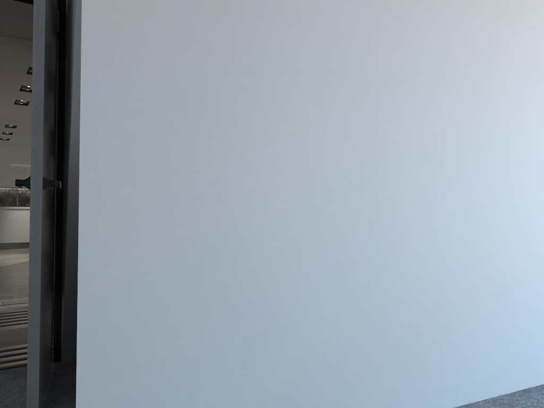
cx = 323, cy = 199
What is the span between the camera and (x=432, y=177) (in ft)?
6.57

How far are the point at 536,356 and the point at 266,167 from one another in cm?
165

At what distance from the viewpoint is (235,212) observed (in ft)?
5.21

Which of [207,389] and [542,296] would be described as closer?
[207,389]

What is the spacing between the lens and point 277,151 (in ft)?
5.47

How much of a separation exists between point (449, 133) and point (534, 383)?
1294mm

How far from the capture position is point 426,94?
6.55 feet

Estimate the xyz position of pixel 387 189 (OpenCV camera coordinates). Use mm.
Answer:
(259, -38, 1889)

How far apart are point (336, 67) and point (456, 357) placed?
1.33 meters

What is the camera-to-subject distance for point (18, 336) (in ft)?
10.5

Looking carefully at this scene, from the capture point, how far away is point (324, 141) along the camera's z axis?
1757mm

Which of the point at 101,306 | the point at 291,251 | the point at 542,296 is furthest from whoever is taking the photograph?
the point at 542,296

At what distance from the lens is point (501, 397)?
2139 mm

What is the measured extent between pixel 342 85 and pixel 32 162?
125 cm

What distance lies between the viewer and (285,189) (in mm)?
1677

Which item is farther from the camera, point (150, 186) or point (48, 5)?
point (48, 5)

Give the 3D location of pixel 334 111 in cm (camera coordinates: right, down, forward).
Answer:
(4, -34, 178)

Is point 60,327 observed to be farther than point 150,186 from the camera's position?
Yes

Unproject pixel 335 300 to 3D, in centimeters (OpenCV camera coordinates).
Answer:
(5, 38, 176)

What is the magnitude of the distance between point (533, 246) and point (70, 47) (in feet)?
7.67

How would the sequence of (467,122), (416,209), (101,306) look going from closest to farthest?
(101,306)
(416,209)
(467,122)

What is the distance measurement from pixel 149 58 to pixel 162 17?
0.47 ft

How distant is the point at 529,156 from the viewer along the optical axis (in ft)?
7.54
